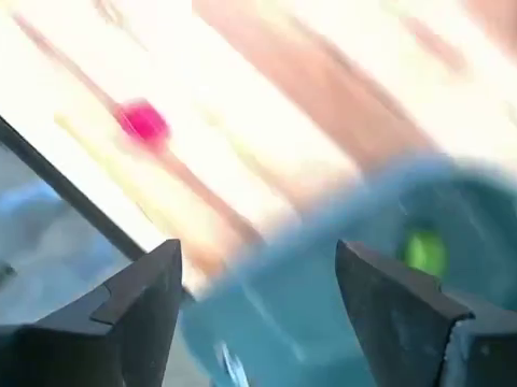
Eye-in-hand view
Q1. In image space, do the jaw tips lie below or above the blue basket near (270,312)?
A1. above

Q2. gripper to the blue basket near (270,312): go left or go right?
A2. right

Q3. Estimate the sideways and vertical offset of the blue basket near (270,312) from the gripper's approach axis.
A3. 2.1 cm to the right; 14.0 cm down

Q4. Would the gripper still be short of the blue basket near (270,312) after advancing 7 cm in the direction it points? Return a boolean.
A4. true

